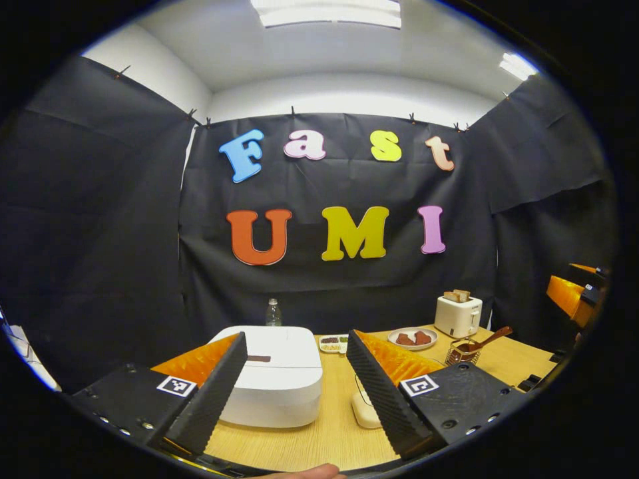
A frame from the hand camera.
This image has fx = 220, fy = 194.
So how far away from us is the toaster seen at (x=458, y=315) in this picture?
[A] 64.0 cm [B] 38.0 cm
A
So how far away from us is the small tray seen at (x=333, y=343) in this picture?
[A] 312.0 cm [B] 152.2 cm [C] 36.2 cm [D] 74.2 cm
D
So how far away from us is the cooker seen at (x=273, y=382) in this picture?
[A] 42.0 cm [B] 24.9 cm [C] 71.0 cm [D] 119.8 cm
B
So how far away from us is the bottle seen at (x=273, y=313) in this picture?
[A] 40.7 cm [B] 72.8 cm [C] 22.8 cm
B
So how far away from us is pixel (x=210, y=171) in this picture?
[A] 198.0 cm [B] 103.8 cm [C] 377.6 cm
B
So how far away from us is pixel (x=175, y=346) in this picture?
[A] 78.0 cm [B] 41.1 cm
A
